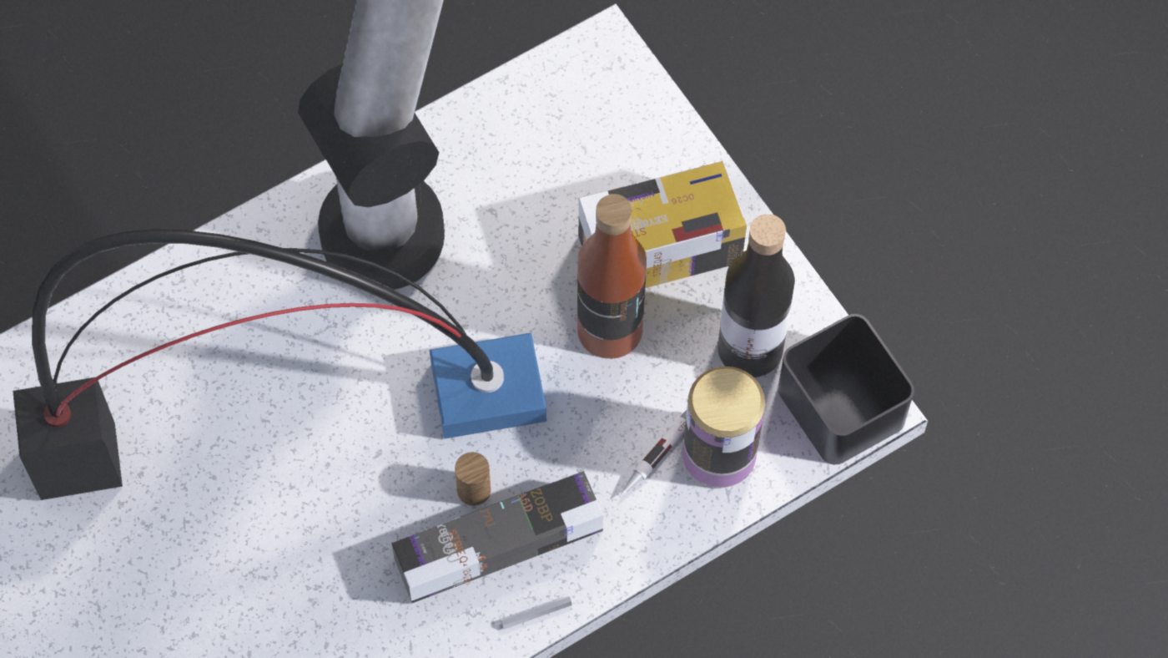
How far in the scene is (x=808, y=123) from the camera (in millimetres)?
3299

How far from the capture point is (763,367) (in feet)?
7.75

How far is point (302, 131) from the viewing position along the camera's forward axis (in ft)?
10.80

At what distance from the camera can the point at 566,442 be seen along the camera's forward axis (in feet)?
7.71

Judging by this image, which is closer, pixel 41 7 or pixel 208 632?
pixel 208 632

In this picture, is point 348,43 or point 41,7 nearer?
point 348,43

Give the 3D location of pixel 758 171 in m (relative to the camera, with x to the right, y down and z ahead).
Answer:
(0.218, -0.196, 3.269)

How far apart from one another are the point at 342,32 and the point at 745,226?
112.8cm

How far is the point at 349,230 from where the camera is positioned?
237.9 centimetres

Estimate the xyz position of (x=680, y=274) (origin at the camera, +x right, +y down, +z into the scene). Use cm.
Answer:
(8.8, -5.0, 241.0)

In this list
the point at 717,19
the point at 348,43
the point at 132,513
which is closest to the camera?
the point at 348,43

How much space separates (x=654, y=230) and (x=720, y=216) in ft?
0.20

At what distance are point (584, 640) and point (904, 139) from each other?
770 millimetres

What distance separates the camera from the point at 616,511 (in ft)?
7.62

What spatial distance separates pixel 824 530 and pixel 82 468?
1070mm

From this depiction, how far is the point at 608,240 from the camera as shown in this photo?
2.21m

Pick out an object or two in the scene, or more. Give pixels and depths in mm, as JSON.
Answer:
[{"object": "cylinder", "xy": [472, 478], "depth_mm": 2279}, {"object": "marker", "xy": [657, 453], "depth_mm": 2332}]

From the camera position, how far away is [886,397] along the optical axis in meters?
2.37
